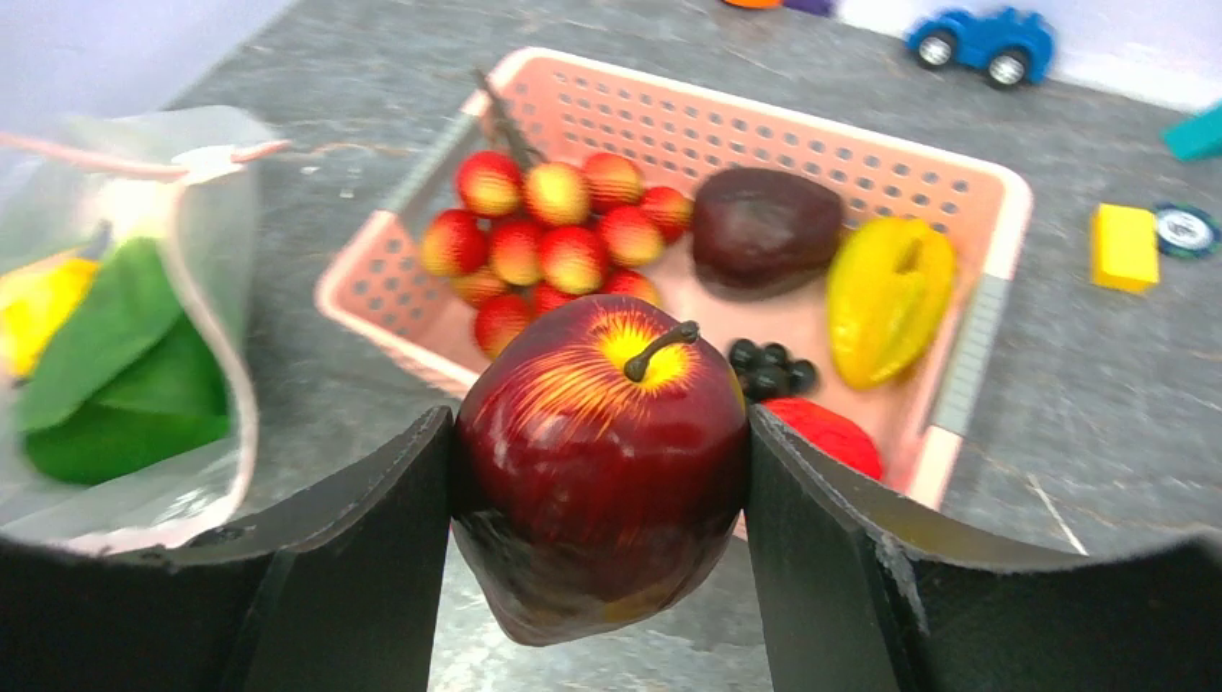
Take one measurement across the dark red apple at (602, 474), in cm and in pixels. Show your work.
Real span ≈ 6.8 cm
Edge pixels: (533, 323), (664, 609)
Span in the image = √((664 - 533)² + (609 - 323)²) = 315 px
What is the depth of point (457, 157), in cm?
35.5
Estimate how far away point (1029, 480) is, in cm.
30.7
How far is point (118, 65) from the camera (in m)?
0.566
